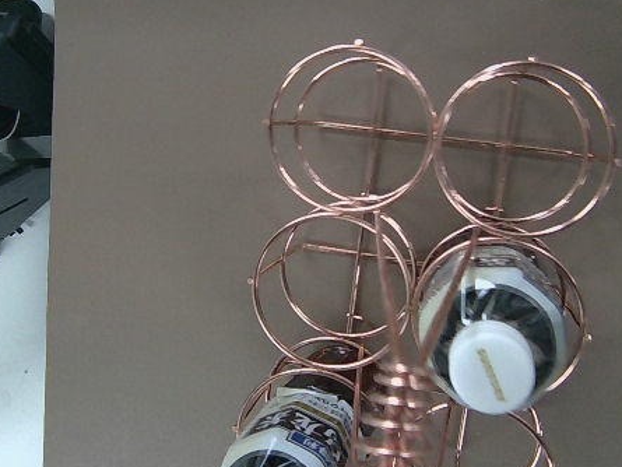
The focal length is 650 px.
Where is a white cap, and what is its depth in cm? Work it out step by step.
Pixel: (491, 358)
Endpoints: (492, 320), (492, 413)
Size in pixels = 413 - 320 = 93 px
Physical size: about 3.8 cm
Depth = focal length * physical size / size in pixels = 650 * 3.8 / 93 = 26.6 cm
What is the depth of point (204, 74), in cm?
47.0
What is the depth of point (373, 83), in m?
0.45
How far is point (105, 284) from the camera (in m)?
0.50
